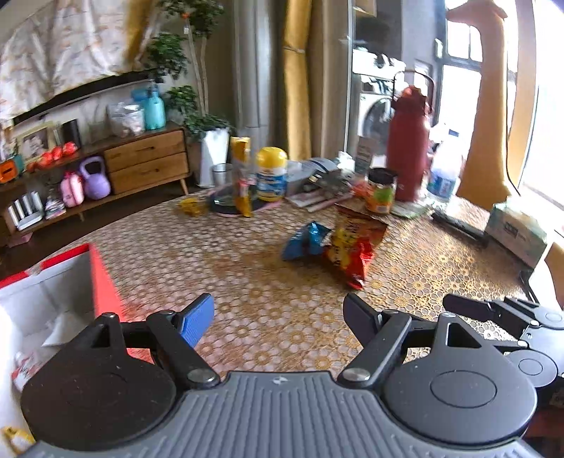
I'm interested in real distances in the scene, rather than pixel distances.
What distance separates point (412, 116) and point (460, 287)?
13.91 inches

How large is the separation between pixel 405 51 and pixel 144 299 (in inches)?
94.16

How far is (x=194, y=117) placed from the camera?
1.486m

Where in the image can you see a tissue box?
(517, 228)

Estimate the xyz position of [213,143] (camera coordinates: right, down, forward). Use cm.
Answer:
(-41.4, -57.2, 155.4)

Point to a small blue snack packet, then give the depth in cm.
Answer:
[305, 241], 38.9 cm

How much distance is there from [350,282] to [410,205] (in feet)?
0.993

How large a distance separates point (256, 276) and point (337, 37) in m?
1.517

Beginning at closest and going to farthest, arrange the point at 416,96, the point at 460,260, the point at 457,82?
the point at 460,260 → the point at 416,96 → the point at 457,82

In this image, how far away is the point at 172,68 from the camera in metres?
1.276

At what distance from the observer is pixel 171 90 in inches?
54.88

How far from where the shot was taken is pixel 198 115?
4.956 ft

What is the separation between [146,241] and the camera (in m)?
0.451

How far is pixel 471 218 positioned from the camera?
0.502 m

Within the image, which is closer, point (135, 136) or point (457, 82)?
point (135, 136)

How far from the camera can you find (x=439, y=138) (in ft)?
6.761

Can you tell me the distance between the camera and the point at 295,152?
165.2 centimetres

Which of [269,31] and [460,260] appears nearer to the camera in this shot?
[460,260]

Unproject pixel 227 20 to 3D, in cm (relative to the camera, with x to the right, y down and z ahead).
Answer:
(-34.0, -140.1, 128.0)
